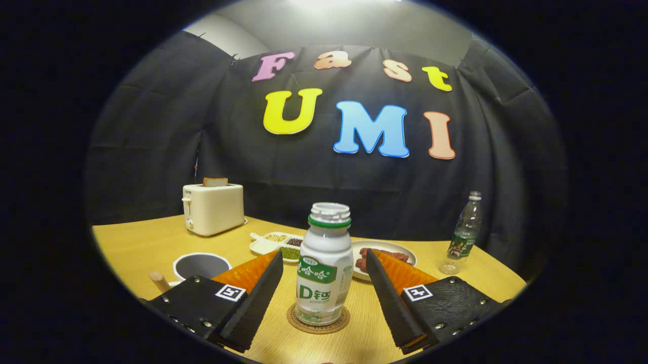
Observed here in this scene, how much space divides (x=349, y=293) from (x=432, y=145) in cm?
82.4

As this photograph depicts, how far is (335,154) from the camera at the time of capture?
0.791 meters

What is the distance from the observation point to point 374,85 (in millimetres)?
749

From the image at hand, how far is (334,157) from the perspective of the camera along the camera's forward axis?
0.792m

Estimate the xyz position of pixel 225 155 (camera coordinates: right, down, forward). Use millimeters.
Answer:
(-677, -246, 919)

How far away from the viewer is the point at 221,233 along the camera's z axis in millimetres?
512

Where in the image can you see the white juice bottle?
(324, 265)

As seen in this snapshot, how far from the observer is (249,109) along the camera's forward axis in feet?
2.923

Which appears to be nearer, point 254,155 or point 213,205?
point 213,205

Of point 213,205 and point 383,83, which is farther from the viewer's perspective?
point 383,83

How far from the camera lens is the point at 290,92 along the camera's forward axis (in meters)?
0.839

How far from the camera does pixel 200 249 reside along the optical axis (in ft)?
1.136

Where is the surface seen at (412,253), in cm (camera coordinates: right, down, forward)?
(22.4, 20.1, 37.1)

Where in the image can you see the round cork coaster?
[320, 329]

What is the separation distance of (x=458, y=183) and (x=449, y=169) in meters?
0.105

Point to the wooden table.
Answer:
(142, 242)

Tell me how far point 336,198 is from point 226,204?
1.626 ft

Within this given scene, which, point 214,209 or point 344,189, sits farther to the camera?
point 344,189

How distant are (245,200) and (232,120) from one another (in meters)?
0.642

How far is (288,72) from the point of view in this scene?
0.846 metres
